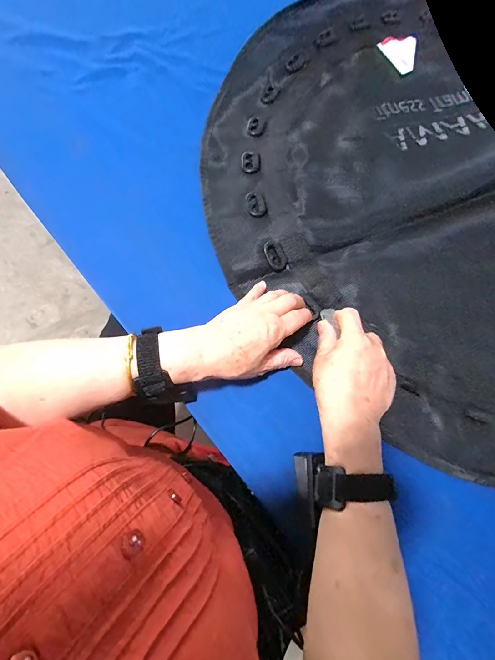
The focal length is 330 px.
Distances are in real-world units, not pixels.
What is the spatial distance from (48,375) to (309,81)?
2.041 feet

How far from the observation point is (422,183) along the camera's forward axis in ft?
1.741

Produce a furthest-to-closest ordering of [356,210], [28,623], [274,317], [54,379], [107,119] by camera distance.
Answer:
[107,119] > [356,210] > [274,317] > [54,379] > [28,623]

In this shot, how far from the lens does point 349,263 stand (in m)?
0.482

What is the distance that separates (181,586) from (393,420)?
0.318m

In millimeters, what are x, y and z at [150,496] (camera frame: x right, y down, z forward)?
(-66, 113, 223)

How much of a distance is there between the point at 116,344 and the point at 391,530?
0.295m

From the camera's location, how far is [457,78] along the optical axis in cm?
61.4

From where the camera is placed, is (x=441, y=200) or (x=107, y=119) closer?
(x=441, y=200)

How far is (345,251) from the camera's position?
0.485 meters

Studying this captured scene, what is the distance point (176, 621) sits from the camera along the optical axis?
0.174 m

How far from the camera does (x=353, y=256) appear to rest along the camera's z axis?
486mm

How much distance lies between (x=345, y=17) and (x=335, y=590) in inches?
34.43

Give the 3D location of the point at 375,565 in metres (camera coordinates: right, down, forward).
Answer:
(0.099, 0.181, 0.253)

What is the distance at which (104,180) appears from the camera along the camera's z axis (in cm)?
75.3

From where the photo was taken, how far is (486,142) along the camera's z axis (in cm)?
56.2

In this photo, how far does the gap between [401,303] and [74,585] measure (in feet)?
1.518

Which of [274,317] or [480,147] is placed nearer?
[274,317]

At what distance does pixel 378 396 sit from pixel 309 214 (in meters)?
0.282

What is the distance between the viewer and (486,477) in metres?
0.398

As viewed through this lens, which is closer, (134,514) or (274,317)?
(134,514)

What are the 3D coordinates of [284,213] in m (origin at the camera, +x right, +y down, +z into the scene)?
(0.053, -0.168, 0.473)

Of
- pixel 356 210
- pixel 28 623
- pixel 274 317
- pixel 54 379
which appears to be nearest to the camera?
pixel 28 623
